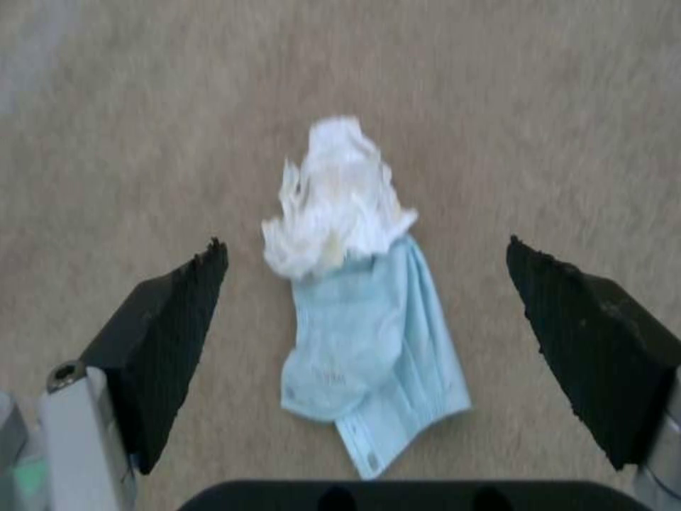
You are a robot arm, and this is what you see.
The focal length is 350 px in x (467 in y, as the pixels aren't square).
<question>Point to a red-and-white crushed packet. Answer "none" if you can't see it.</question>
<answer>none</answer>
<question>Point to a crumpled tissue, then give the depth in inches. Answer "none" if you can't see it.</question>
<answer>column 362, row 284, 8.9 in</answer>
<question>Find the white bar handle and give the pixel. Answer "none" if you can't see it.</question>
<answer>none</answer>
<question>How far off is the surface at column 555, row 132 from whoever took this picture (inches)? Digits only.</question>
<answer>9.8</answer>
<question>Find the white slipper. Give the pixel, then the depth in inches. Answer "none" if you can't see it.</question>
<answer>none</answer>
